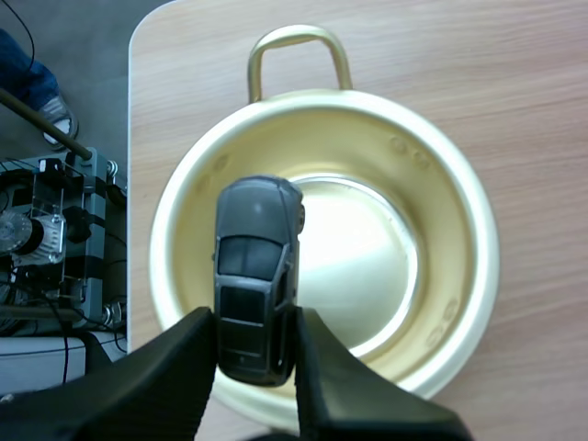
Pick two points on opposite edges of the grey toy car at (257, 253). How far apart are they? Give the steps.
Actual size ≈ 6.4 cm
Endpoints: (251, 383), (262, 175)
Size in pixels = √((262 - 251)² + (383 - 175)²) = 208 px
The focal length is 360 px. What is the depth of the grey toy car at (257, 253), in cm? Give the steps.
Depth = focal length × actual size / size in pixels = 360 × 6.4 / 208 = 11.1 cm
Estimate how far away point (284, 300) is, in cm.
10.5
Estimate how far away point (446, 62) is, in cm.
27.0
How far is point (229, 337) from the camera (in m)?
0.108
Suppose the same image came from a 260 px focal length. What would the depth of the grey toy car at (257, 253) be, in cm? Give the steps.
Depth = focal length × actual size / size in pixels = 260 × 6.4 / 208 = 8.0 cm
